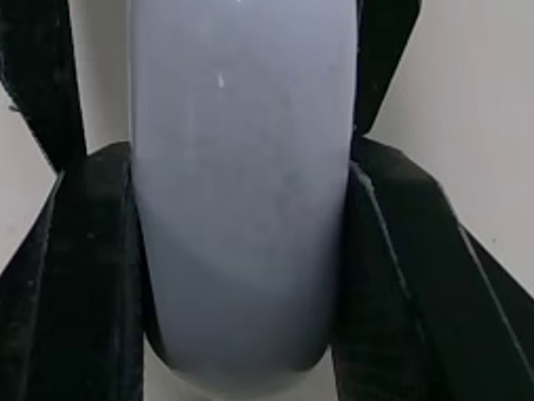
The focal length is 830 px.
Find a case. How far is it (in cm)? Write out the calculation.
Position in the image: (243, 131)
Opposite edges: (131, 164), (349, 164)
Size in the image = 349 - 131 = 218 px
True size: about 2.0 cm
Distance = focal length * true size / size in the image = 830 * 2.0 / 218 = 7.6 cm
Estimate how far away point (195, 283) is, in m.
0.08
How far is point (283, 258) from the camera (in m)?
0.07
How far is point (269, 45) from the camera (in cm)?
7.1
